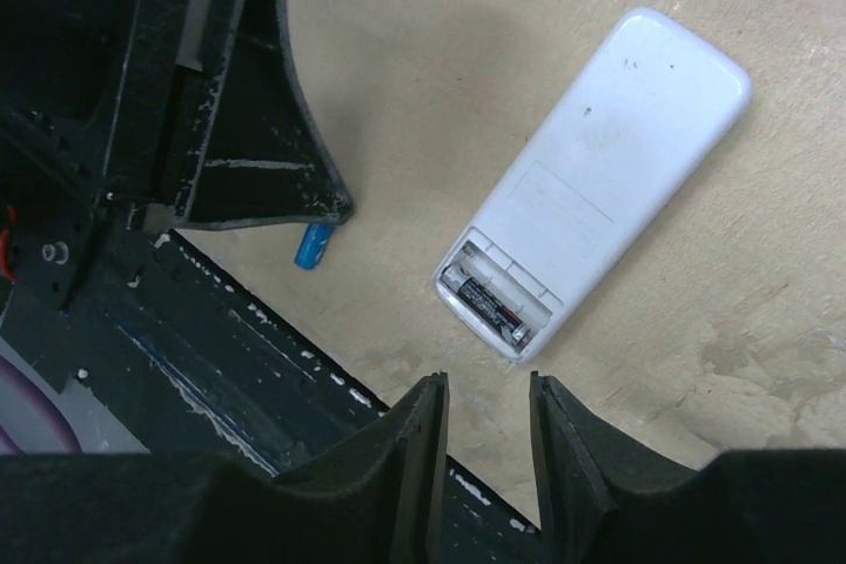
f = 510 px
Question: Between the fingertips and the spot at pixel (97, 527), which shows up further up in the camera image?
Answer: In the camera image, the fingertips appear further up.

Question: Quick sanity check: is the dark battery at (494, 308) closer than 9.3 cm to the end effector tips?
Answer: Yep.

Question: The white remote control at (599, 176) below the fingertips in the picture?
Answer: Nope.

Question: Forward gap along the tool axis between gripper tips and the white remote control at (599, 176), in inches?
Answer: Still 2.8 in.

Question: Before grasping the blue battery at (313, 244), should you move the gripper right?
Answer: Nope.

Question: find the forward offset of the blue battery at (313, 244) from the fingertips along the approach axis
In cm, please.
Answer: The blue battery at (313, 244): 9.7 cm.

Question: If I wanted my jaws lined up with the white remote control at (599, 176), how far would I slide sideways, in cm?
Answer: Something like 3.9 cm to the right.

